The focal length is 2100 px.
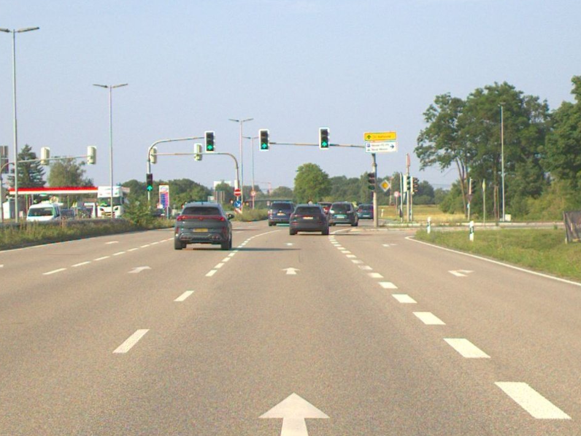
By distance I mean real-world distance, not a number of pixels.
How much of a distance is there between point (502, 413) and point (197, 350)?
6.64 m

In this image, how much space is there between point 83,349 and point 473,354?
394 centimetres

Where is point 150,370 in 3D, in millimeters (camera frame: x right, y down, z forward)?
(-1255, 1363, 18882)

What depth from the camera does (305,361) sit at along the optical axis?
19.9 metres

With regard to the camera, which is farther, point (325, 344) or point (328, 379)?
point (325, 344)

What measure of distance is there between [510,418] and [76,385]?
13.4ft

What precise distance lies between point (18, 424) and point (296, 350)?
24.1ft

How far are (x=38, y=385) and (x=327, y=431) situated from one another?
12.9 feet

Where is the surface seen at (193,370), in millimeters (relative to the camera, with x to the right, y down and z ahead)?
(-871, 1363, 18928)

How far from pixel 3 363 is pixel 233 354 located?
242 cm

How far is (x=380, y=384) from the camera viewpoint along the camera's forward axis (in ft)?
57.7

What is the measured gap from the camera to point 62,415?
1484 centimetres

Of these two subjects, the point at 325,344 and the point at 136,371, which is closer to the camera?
the point at 136,371

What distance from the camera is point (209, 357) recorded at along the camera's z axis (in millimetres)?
20398

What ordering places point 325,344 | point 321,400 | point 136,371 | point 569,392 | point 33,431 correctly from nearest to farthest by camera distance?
point 33,431
point 321,400
point 569,392
point 136,371
point 325,344

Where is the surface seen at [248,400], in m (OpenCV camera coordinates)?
(-0.32, 1.38, 15.99)

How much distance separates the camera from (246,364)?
19.6m

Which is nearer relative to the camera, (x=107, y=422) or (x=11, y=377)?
(x=107, y=422)

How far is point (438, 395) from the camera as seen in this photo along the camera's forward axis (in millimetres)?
16537

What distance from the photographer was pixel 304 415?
1483 centimetres

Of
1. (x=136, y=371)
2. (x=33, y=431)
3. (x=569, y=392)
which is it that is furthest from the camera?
(x=136, y=371)

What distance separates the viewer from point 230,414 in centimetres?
1483

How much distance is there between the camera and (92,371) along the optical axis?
737 inches
